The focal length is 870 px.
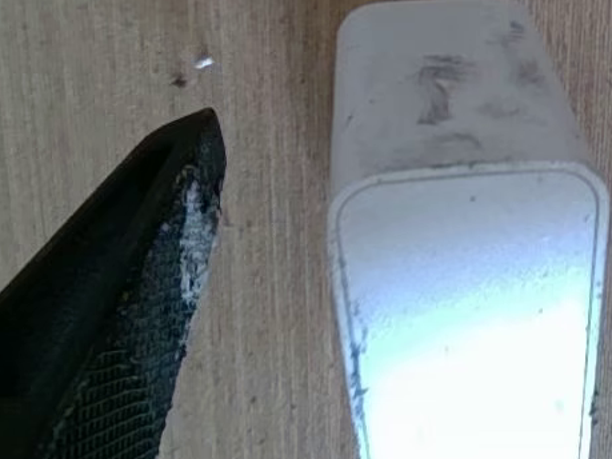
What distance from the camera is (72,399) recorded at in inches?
3.04

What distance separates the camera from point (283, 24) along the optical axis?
0.149m

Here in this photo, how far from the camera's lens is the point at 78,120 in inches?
6.14

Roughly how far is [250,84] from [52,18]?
33mm

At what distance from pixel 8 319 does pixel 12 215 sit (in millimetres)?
80

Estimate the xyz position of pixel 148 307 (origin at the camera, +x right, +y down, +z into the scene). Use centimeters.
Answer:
(-1.6, 0.8, 9.5)

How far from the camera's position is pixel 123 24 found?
151 millimetres

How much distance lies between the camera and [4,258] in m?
0.163

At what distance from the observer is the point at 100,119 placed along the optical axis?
0.156 meters

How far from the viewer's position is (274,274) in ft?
0.530

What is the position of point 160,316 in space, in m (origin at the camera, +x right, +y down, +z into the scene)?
(-0.015, 0.009, 0.099)

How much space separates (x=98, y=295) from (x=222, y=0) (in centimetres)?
7.6

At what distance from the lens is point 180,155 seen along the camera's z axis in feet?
0.350

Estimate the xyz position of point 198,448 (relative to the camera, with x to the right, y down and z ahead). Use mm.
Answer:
(-19, 41, 172)

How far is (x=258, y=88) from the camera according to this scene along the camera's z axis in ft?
0.499

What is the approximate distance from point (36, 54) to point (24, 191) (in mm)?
24
